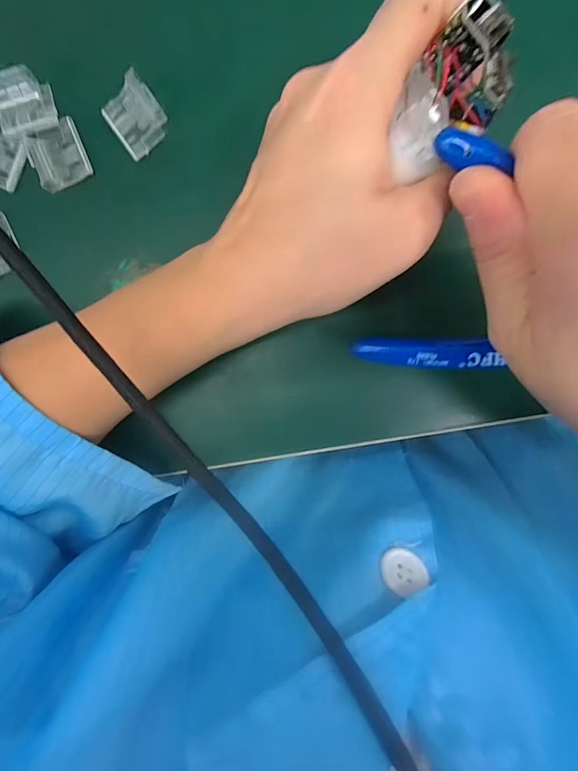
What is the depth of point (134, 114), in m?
0.182
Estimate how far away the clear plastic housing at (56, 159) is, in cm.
19.3
